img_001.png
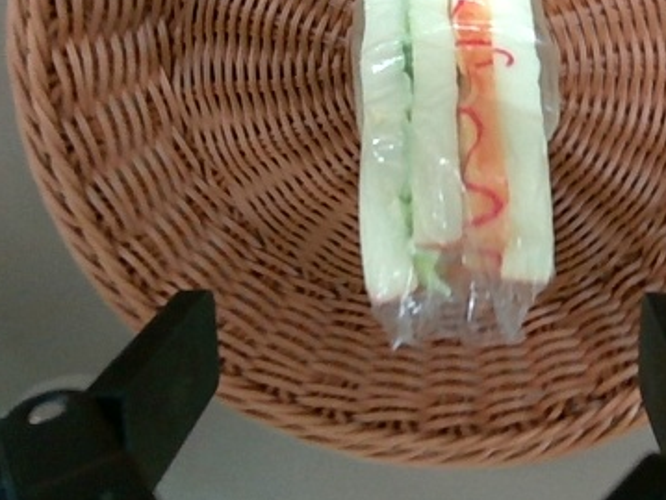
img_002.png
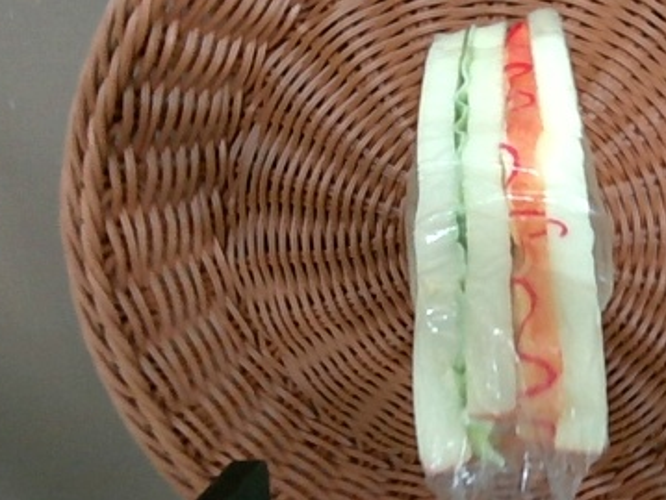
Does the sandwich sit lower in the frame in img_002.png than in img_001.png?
yes

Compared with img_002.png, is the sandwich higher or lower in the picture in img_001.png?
higher

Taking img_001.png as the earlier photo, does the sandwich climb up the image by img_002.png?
no

